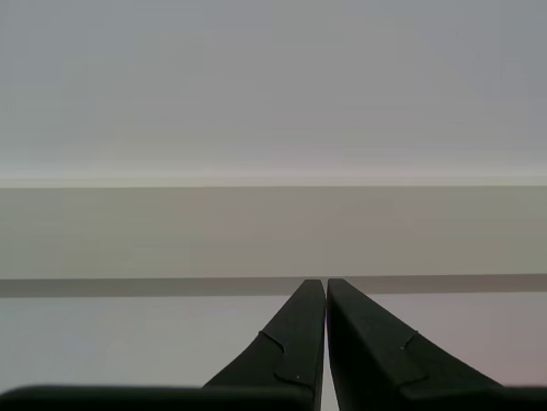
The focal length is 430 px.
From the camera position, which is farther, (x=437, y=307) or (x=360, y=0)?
(x=437, y=307)

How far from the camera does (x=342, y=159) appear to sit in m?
0.42

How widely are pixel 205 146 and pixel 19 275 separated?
0.766 ft

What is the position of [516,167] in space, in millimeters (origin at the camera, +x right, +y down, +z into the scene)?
(243, -38, 429)

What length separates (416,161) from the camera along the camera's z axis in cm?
42.7

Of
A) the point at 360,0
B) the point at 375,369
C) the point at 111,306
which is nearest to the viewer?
the point at 375,369

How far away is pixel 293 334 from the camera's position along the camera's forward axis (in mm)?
71

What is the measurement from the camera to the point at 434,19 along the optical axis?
0.39 m

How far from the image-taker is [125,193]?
0.41 m

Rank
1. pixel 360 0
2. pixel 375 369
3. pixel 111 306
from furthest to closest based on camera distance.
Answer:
pixel 111 306 → pixel 360 0 → pixel 375 369

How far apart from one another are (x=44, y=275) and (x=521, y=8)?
52.1cm

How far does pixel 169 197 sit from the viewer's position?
1.358 feet

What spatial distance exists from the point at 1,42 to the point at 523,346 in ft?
2.03

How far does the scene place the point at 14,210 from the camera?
41.7 cm

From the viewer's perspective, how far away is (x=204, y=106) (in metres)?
0.41

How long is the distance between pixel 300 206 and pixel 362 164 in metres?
0.07

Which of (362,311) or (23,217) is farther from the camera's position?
(23,217)

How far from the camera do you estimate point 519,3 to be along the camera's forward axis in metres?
0.39

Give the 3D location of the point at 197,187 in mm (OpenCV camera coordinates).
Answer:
(-72, -16, 412)

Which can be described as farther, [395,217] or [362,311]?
[395,217]

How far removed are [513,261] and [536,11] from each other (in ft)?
0.77

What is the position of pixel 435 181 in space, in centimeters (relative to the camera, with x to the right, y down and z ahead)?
(15.8, -2.3, 42.1)

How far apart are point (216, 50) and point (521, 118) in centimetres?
29.7
